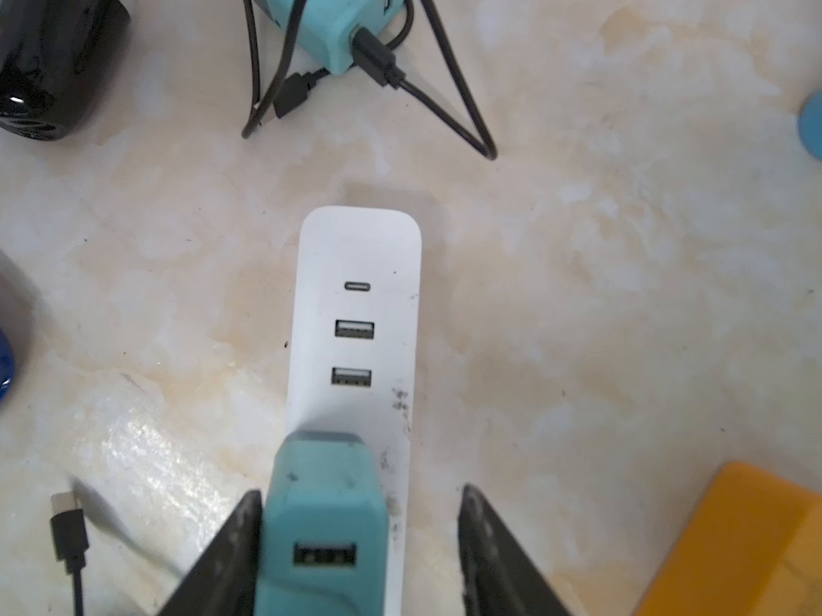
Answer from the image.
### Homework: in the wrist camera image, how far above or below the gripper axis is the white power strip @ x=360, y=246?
Up by 1.6 inches

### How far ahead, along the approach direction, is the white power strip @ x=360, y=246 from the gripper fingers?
2.3 inches

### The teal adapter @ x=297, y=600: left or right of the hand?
Left

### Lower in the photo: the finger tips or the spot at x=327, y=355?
The finger tips

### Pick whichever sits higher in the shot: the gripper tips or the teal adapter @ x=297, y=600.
The gripper tips

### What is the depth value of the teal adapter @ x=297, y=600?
3.0 inches

